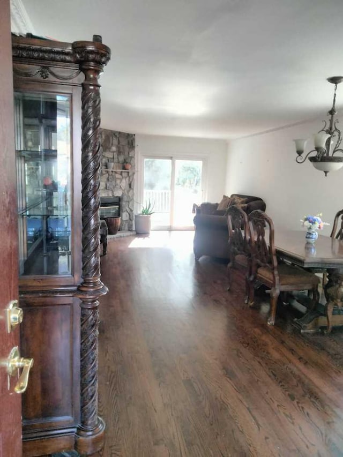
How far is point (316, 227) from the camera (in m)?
3.422
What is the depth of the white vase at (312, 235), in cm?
344.9
